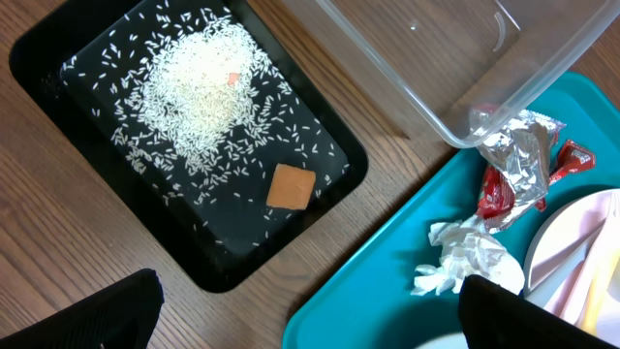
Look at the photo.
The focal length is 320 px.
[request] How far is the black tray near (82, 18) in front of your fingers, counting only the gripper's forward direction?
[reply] Around 23.1 centimetres to go.
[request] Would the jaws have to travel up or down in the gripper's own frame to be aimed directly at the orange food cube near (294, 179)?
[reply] Move down.
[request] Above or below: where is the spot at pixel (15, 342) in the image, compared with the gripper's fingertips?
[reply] The spot at pixel (15, 342) appears below the gripper's fingertips in the image.
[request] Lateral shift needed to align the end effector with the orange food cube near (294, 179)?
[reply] 1.5 centimetres to the left, roughly.
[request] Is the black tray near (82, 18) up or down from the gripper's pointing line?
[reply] Move up.
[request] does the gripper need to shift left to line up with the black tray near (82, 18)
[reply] yes
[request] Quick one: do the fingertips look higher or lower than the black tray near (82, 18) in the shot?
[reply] In the shot, the fingertips appear lower than the black tray near (82, 18).
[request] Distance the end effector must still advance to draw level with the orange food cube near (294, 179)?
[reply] Roughly 18.3 centimetres ahead of the tips.
